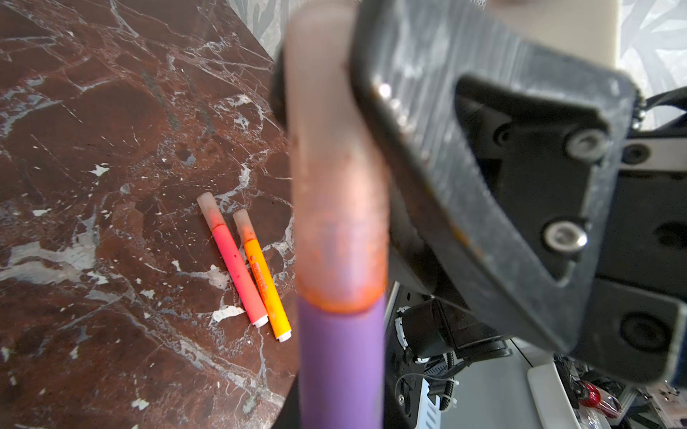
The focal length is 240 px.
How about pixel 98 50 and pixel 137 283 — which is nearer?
pixel 137 283

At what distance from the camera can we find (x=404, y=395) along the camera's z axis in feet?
0.21

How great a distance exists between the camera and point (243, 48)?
1.554 ft

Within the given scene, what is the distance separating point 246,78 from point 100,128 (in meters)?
0.26

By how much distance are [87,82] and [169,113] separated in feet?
0.22

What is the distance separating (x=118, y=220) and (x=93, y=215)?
1.5cm

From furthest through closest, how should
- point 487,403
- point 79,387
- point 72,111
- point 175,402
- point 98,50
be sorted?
1. point 487,403
2. point 98,50
3. point 72,111
4. point 175,402
5. point 79,387

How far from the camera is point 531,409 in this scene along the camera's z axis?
49.1 cm

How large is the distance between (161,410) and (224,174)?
0.21m

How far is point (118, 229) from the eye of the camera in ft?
0.64

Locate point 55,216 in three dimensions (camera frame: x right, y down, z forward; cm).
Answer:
(-20.7, 0.2, 17.4)

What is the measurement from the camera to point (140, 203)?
0.21m

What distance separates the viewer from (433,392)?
1.086 ft

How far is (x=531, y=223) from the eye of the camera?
0.198 feet

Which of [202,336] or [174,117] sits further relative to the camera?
[174,117]

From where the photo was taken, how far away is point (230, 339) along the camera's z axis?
0.21 metres

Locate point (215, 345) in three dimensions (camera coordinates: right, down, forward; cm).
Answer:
(-10.4, 10.2, 19.8)
